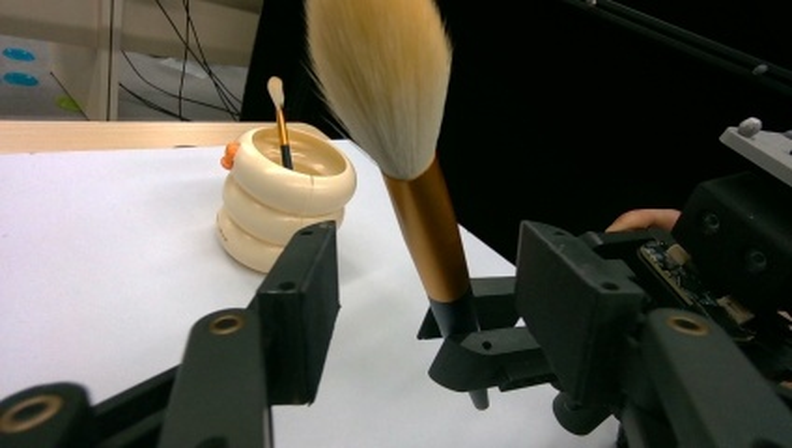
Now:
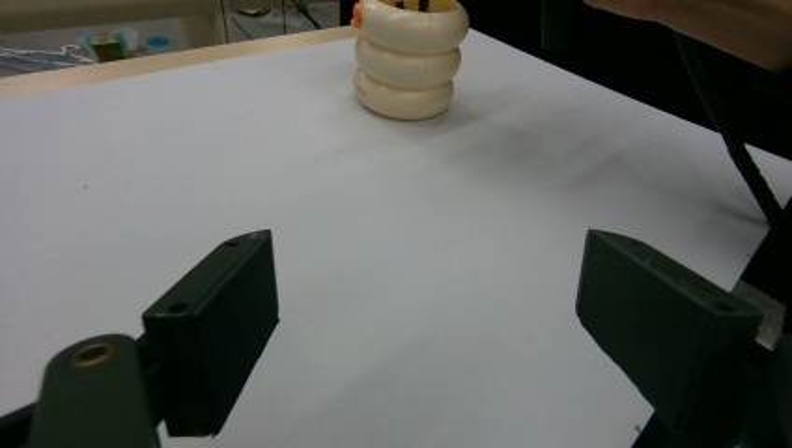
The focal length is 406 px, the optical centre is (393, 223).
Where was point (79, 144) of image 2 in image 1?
out of view
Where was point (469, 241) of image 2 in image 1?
out of view
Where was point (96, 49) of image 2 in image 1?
out of view
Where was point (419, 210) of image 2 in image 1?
hidden
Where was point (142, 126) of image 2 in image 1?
out of view
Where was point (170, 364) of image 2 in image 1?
on the gripper
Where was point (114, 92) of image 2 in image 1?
out of view
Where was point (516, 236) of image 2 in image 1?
out of view
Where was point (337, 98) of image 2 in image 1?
[193, 229]
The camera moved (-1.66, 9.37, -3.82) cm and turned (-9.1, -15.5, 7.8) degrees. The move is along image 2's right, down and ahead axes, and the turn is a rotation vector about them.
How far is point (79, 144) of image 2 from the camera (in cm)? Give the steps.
Match in image 1: out of view, so can't triangulate
Depth by eye ≈ 31.2 cm
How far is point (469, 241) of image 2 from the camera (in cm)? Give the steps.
Match in image 1: out of view, so can't triangulate
Depth by eye ≈ 28.5 cm
